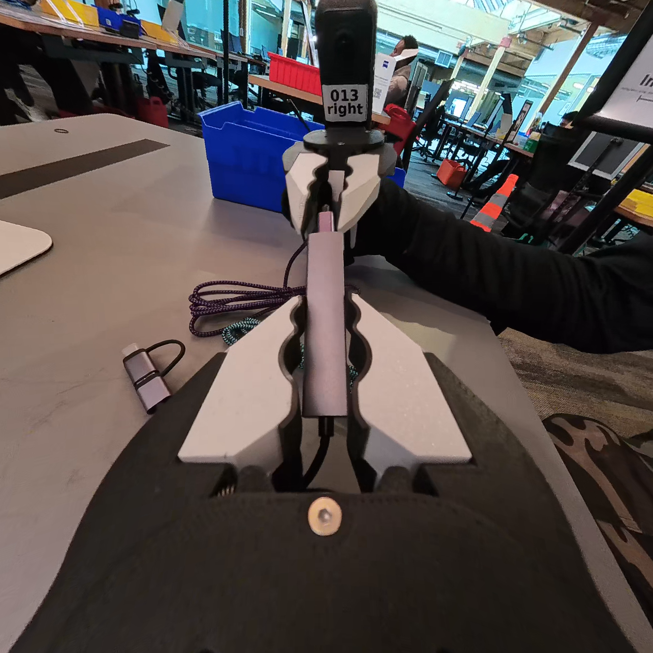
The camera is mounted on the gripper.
Query: Give me the depth of the surface at [171, 10]. Roughly is fine.
Result: Looking through the camera, the surface at [171, 10] is about 2458 millimetres away.
Query: please estimate depth for the grey bar-shaped hub near [324, 318]
Roughly is fine.
Result: The grey bar-shaped hub near [324, 318] is at a depth of 139 millimetres.
Query: Depth to the grey table near [106, 247], please. Roughly is fine.
Result: The grey table near [106, 247] has a depth from the camera of 277 millimetres.
Query: Does the surface at [243, 160] lie beyond 900 millimetres of the camera? (yes/no)
Result: no
Query: The grey adapter plug near [147, 378] closer than 80 millimetres to the lens? (yes/no)
Result: no
